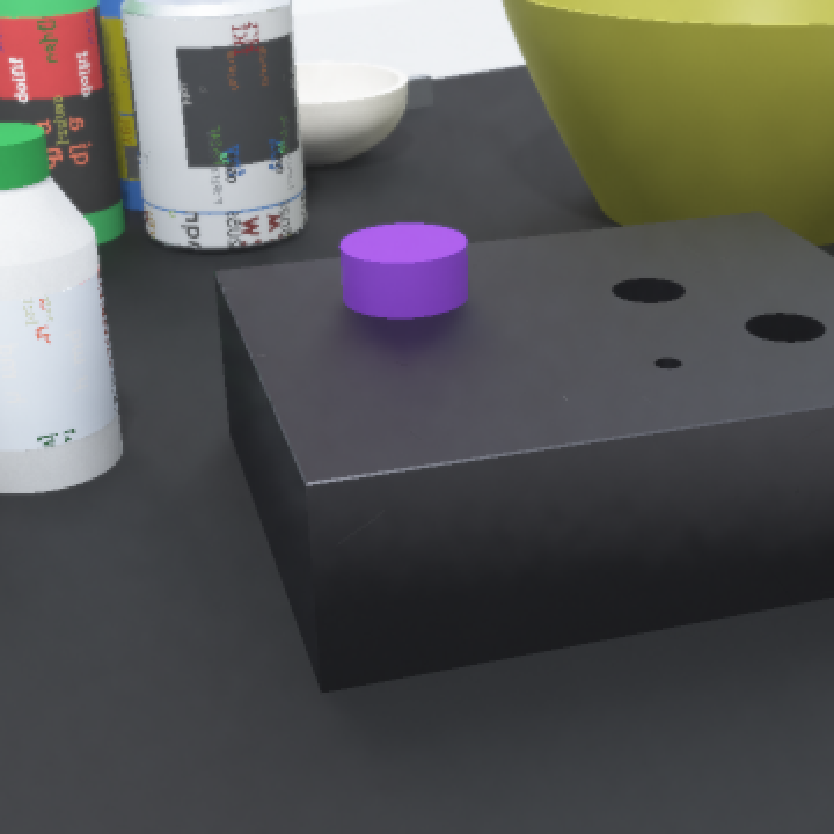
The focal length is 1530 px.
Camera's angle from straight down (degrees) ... 66°
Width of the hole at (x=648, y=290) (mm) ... 23 mm
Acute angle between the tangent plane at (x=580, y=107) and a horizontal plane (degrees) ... 65°
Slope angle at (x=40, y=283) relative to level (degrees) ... 90°
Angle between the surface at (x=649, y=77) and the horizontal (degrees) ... 68°
